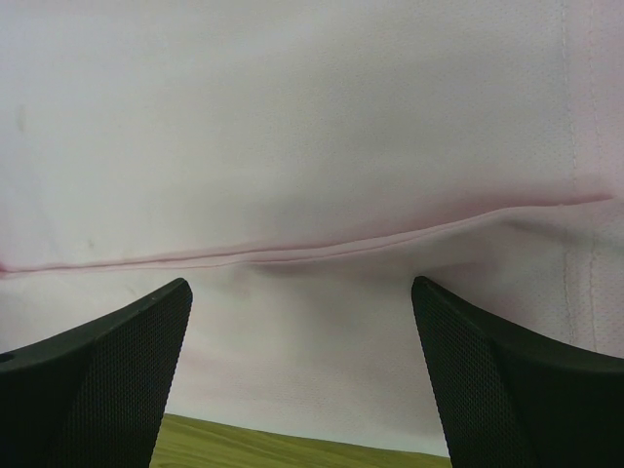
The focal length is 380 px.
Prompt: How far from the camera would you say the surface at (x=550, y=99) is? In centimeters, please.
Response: 11.7

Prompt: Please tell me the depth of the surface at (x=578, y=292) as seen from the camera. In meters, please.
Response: 0.130

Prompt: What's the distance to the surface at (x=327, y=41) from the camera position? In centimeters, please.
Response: 14.0

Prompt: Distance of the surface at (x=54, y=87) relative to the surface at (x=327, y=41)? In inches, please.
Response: 6.2

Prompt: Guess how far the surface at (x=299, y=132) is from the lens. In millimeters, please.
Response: 154

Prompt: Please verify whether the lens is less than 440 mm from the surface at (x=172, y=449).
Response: yes

